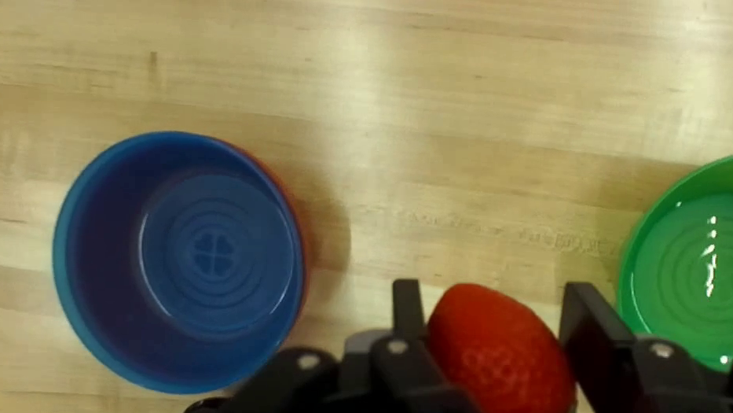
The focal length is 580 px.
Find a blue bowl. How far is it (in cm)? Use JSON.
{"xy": [181, 268], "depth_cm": 30.5}
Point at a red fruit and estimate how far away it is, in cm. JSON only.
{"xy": [492, 343], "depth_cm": 14.8}
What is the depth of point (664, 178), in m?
0.287
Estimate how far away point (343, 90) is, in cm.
30.2
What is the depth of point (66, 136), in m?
0.324
